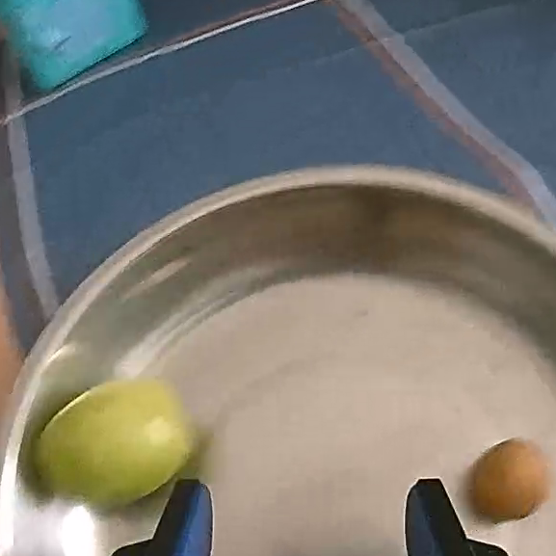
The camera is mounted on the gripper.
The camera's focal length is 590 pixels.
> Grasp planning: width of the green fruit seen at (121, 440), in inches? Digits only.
1.5
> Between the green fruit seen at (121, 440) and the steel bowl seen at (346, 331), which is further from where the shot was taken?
steel bowl
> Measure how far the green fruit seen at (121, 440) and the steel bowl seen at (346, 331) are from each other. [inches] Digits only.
3.6
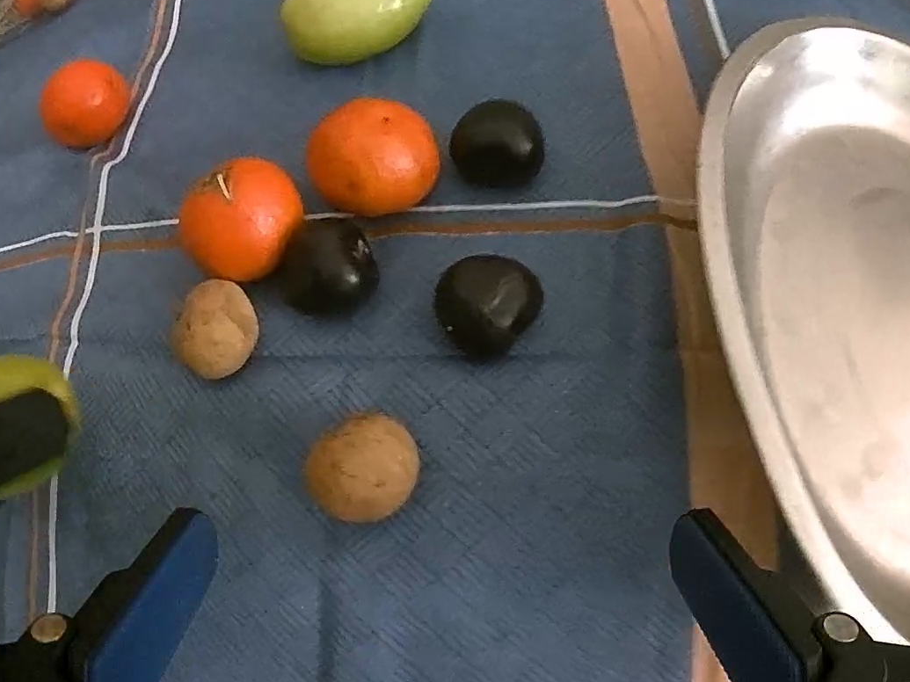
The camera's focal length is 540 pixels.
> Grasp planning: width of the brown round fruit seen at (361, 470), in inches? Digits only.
1.0
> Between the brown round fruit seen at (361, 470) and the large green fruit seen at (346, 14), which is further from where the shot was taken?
large green fruit
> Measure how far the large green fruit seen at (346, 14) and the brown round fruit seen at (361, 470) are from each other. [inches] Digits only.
5.7
